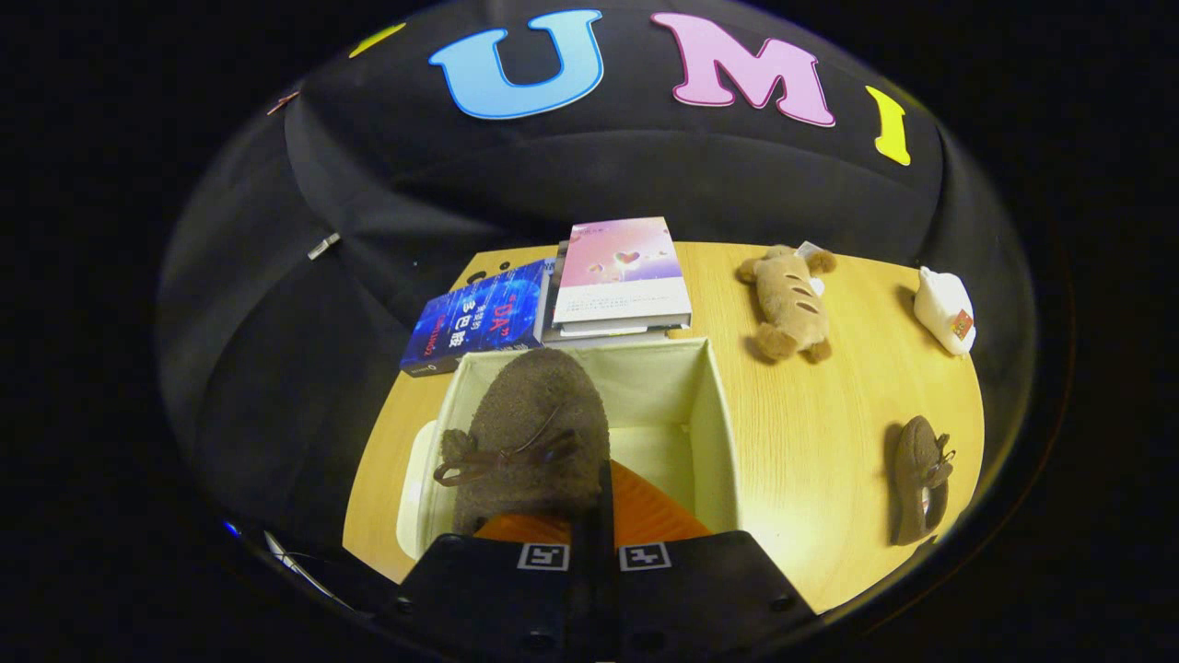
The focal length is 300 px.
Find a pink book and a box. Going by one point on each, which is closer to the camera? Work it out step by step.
Pink book: pixel (624, 288), depth ≈ 35.1 cm
Box: pixel (657, 378), depth ≈ 24.8 cm
Depths: 24.8 < 35.1
Answer: box
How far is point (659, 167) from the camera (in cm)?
47.7
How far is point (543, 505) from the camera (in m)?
0.10
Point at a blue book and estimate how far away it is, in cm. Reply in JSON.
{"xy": [484, 319], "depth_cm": 40.8}
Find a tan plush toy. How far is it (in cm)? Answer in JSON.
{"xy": [792, 332], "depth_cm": 32.2}
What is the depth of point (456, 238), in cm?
67.2
